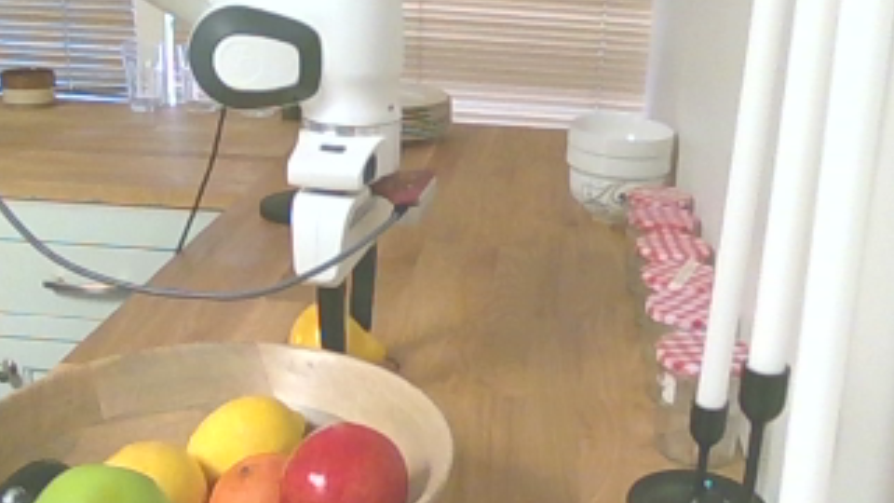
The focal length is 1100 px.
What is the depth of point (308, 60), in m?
0.883
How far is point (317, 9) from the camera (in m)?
0.884
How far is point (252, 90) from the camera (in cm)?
88.4
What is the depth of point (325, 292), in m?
0.948
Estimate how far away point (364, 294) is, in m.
1.041
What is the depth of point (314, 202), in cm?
88.6
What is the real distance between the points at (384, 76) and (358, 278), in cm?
21.5
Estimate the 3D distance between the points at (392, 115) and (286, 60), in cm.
10.2
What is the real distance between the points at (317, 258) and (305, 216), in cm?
3.5
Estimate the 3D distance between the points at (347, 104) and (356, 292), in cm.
20.9
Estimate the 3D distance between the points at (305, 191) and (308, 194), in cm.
0.5
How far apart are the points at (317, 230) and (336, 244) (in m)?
0.019
